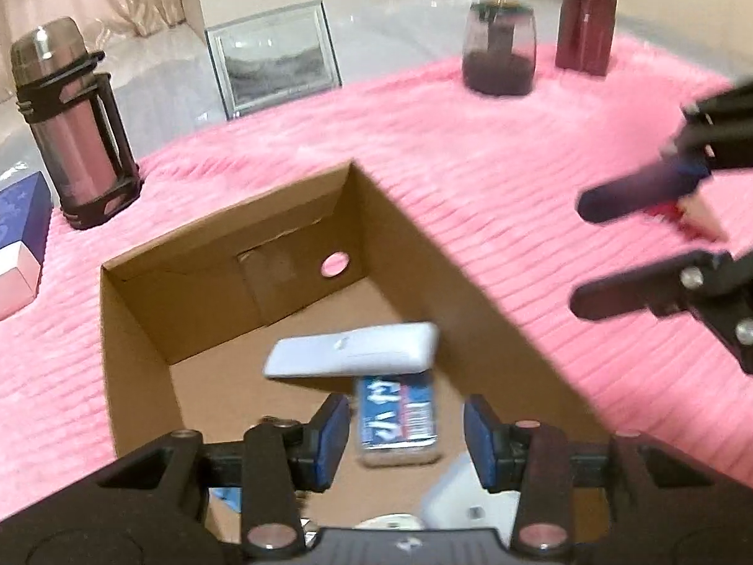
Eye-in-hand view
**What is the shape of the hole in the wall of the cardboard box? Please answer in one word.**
Round

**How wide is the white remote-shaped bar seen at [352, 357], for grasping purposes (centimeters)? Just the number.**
3.4

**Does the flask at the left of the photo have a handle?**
Yes, it does.

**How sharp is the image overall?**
The image is somewhat soft and blurry.

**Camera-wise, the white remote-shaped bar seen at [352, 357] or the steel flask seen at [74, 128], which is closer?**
white remote-shaped bar

